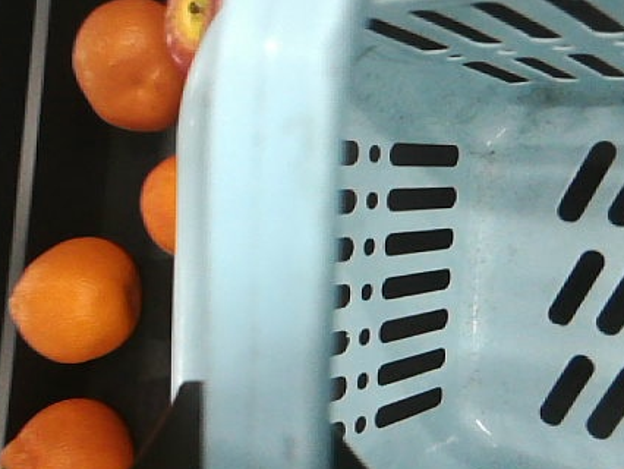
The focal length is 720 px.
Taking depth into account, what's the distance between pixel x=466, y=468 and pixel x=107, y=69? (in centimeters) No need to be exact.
33 cm
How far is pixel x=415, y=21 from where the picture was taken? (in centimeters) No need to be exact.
20 cm
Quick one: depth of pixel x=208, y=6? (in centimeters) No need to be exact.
40 cm
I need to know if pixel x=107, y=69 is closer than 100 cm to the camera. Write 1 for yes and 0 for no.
1
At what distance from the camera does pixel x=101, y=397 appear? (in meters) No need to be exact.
0.58 m
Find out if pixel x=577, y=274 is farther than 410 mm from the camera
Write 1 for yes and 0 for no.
0
